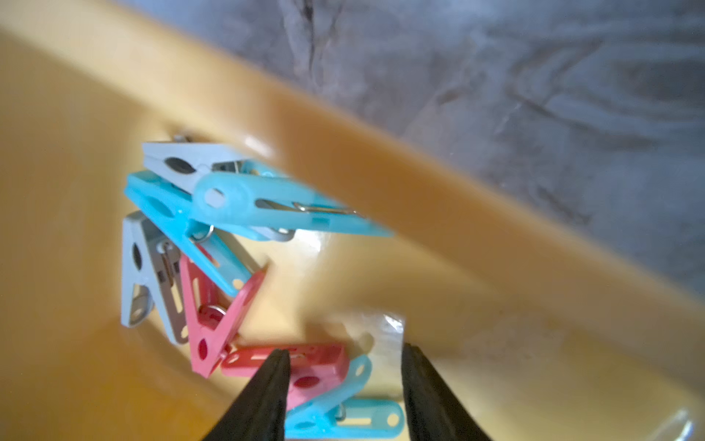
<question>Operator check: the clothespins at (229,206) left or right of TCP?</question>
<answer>left</answer>
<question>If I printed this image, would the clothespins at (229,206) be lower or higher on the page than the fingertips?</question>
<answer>higher</answer>
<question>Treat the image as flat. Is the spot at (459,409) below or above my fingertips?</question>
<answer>below</answer>
